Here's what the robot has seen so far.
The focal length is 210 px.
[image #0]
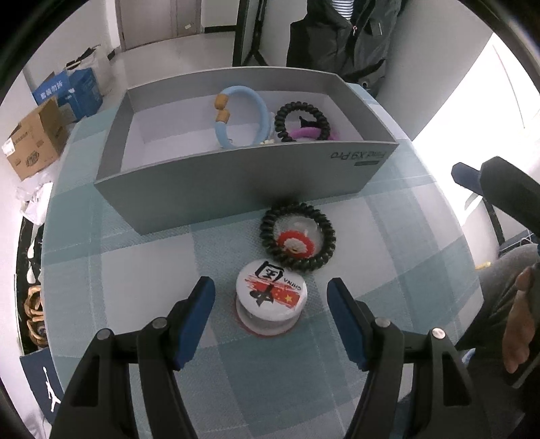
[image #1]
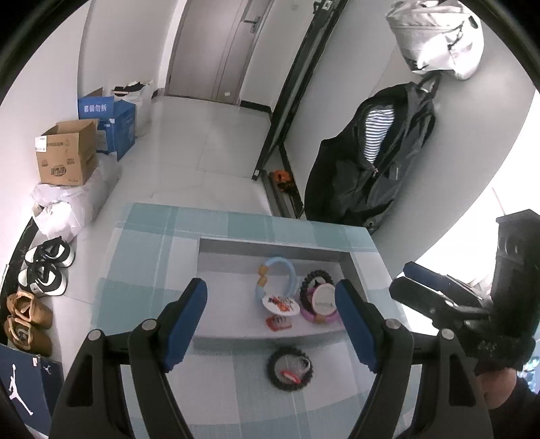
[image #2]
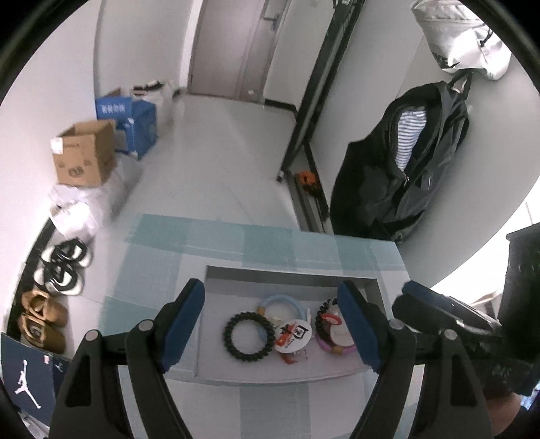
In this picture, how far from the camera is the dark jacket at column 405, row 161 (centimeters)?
32.0 centimeters.

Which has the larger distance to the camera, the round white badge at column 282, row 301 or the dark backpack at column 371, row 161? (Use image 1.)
The dark backpack.

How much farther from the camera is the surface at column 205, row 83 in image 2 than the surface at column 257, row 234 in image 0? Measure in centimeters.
161.4 centimeters.

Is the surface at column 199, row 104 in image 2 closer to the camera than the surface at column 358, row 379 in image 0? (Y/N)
N.

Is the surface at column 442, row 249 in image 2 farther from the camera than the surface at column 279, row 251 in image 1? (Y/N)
Y.

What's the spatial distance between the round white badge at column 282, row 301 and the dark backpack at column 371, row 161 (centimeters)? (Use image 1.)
35.1 centimeters.

